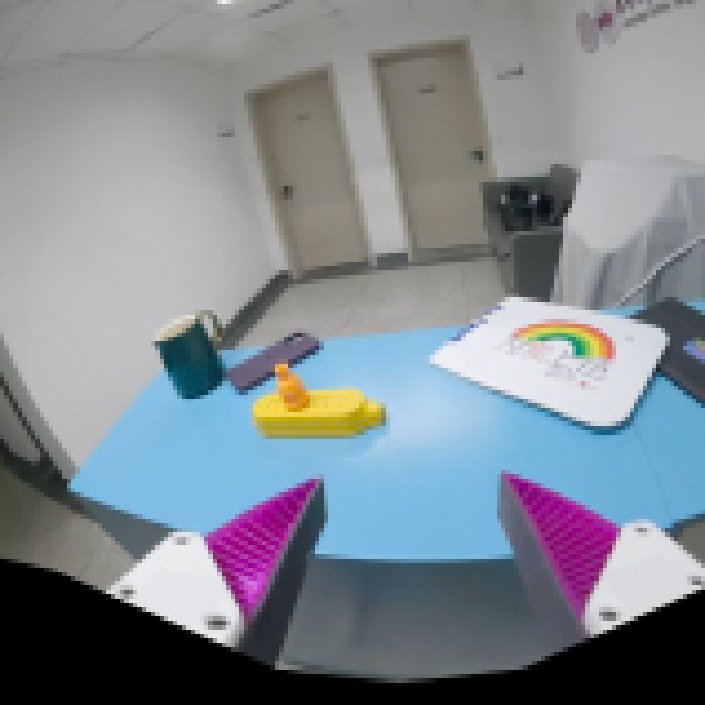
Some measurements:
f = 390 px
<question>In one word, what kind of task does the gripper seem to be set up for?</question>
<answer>Grasping</answer>
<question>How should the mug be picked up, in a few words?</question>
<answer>Grip its handle, keeping it upright.</answer>
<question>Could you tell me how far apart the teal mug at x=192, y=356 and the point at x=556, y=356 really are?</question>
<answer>~0.531 meters</answer>
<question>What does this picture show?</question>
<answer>A two-fingered gripper faces a blue table holding a mug, a dark flat object, a yellow item with a small orange one, and a white board with a rainbow on it, in a room with two closed doors.</answer>
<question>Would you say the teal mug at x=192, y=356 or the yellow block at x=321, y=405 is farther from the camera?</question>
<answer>the teal mug</answer>
